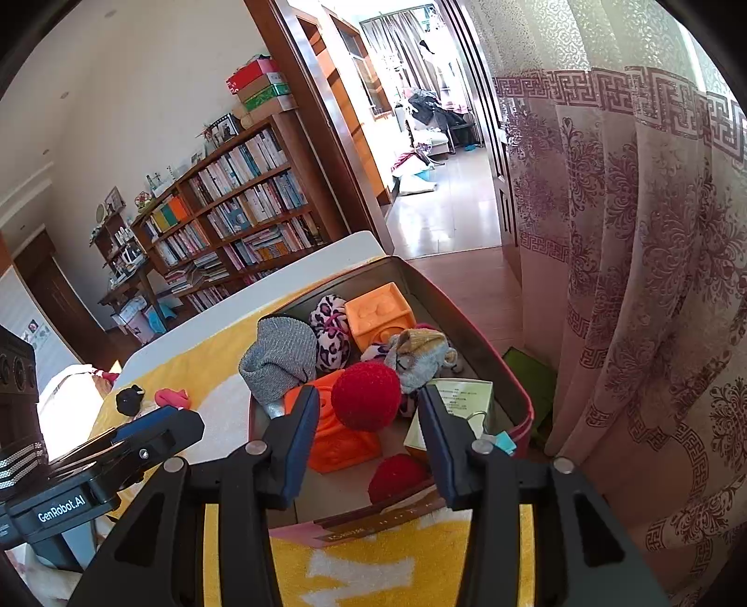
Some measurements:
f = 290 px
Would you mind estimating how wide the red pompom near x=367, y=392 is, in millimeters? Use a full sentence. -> To grasp the red pompom near x=367, y=392, the gripper must open about 38 millimeters.
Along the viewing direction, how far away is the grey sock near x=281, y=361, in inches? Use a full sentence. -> The distance between the lens and the grey sock near x=281, y=361 is 8.0 inches.
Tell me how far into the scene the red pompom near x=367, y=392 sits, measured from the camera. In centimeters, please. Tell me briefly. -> The red pompom near x=367, y=392 sits 15.0 centimeters from the camera.
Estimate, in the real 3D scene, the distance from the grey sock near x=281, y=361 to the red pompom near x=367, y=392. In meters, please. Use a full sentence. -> The estimated distance from the red pompom near x=367, y=392 to the grey sock near x=281, y=361 is 0.084 meters.
